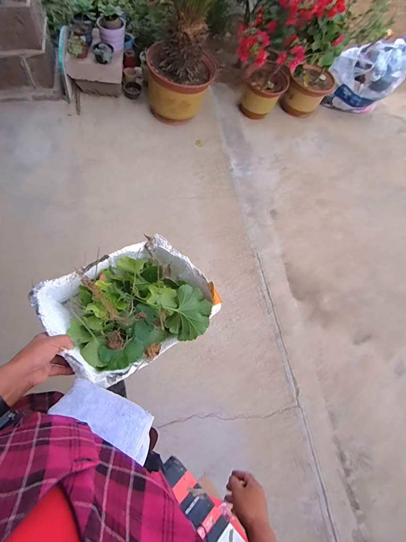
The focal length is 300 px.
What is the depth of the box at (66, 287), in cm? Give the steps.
Edges: (63, 355), (193, 264)
True size ~ 30.9 cm
Apparent size = sqrt((193 - 63)**2 + (355 - 264)**2) = 159 px
Distance = focal length * true size / apparent size = 300 * 30.9 / 159 = 58.3 cm
